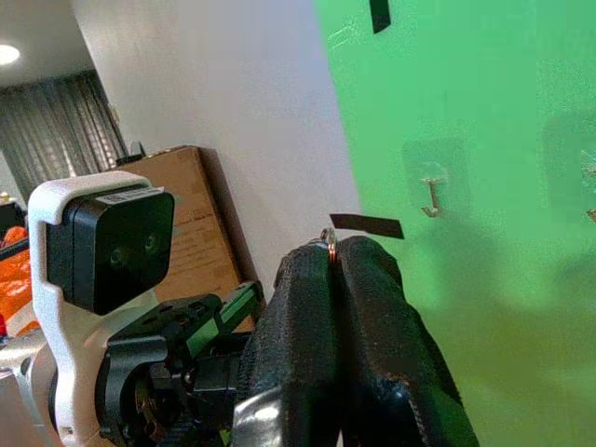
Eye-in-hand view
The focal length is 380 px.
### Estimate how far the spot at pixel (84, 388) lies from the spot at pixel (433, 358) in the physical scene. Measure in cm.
12.9 cm

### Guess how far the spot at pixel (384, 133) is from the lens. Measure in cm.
28.9 cm

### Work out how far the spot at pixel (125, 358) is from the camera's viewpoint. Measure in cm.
12.9 cm

